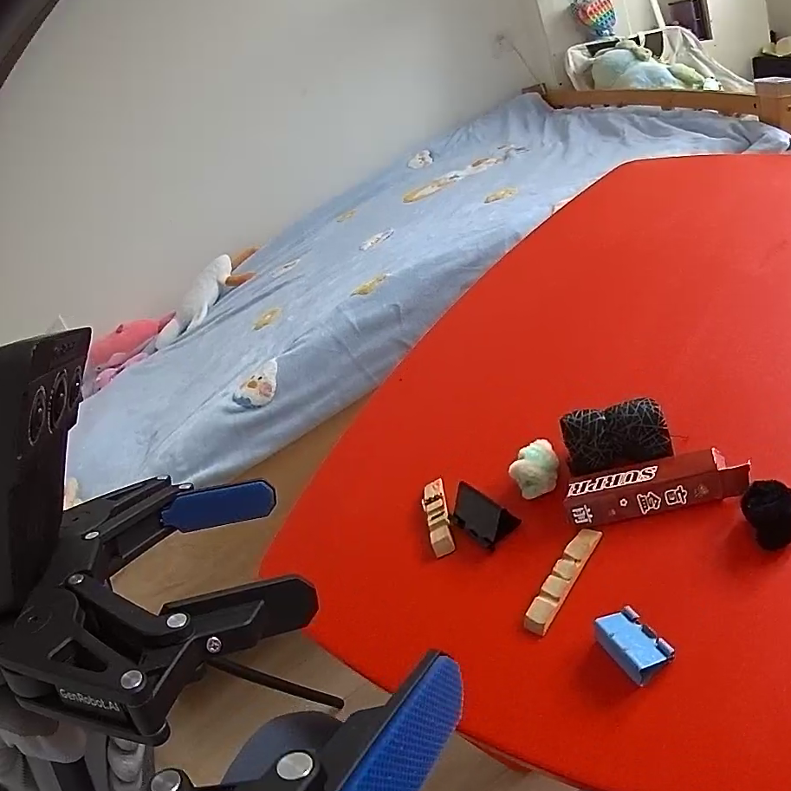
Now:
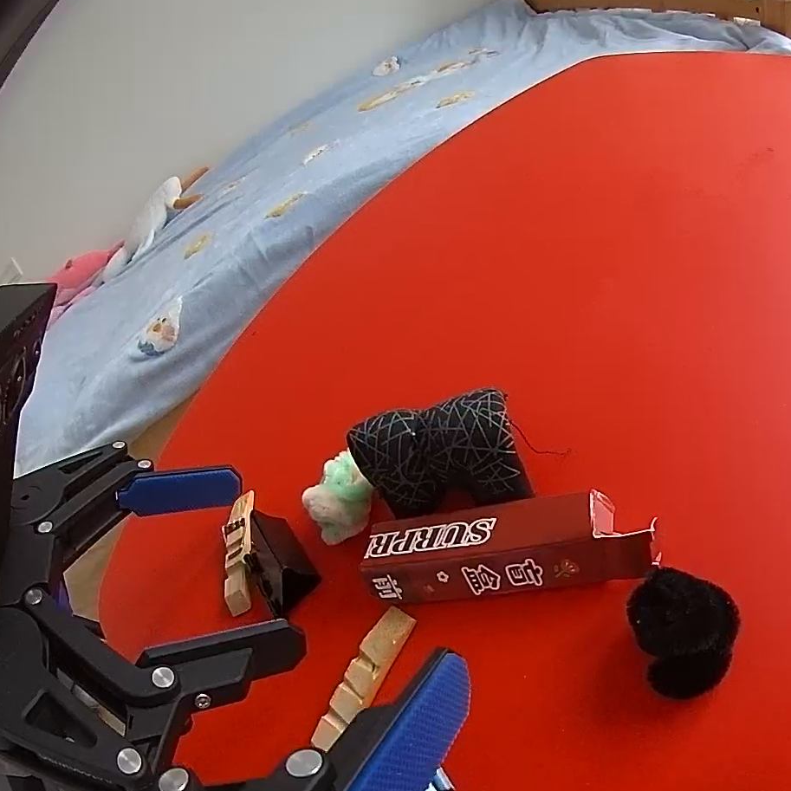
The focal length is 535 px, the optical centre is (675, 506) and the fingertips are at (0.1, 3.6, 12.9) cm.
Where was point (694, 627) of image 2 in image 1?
[780, 503]
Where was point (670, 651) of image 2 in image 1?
[768, 518]
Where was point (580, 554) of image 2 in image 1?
[709, 481]
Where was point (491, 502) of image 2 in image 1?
[649, 459]
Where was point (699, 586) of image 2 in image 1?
[781, 485]
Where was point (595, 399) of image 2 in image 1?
[699, 408]
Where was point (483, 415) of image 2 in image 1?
[648, 407]
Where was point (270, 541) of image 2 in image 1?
[486, 499]
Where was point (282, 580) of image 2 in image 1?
[498, 522]
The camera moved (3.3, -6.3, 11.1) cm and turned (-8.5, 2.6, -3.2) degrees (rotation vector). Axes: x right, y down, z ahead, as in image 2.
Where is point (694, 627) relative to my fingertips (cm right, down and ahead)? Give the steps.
Same point in image 1: (780, 503)
Lens distortion: small
Corrected for the turn = (780, 503) rotated by (8.5, -2.6, 3.2) degrees = (758, 429)
Parallax in y = 429 - 627 = -198 px
Pixels from centre = 429 - 506 = -77 px
Depth = (focal length * move down - pixels from centre * move ahead) / parallax = (535 * (-6.3) - (-77) * 11.1) / (-198) = (-3370.5 - (-854.7)) / (-198) = -2515.8 / (-198) = 12.7 cm
Right of the camera = (x - centre x) * depth / focal length = (694 - 675) * 12.7 / 535 = 0.5 cm
Down from the camera = (y - centre y) * depth / focal length = (627 - 506) * 12.7 / 535 = 2.9 cm
Offset = (right, down, depth) - fingertips = (0.5, 2.9, 12.7) - (0.1, 3.6, 12.9) = (0.4, -0.7, -0.2) cm
Between the fingers? yes
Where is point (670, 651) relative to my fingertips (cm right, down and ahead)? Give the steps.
Same point in image 1: (768, 518)
Lens distortion: small
Corrected for the turn = (768, 518) rotated by (8.5, -2.6, 3.2) degrees = (745, 443)
Parallax in y = 443 - 651 = -208 px
Pixels from centre = 443 - 506 = -63 px
Depth = (focal length * move down - pixels from centre * move ahead) / parallax = (535 * (-6.3) - (-63) * 11.1) / (-208) = (-3370.5 - (-699.3)) / (-208) = -2671.2 / (-208) = 12.8 cm
Right of the camera = (x - centre x) * depth / focal length = (670 - 675) * 12.8 / 535 = -0.1 cm
Down from the camera = (y - centre y) * depth / focal length = (651 - 506) * 12.8 / 535 = 3.5 cm
Offset = (right, down, depth) - fingertips = (-0.1, 3.5, 12.8) - (0.1, 3.6, 12.9) = (-0.2, -0.1, -0.1) cm
Between the fingers? yes
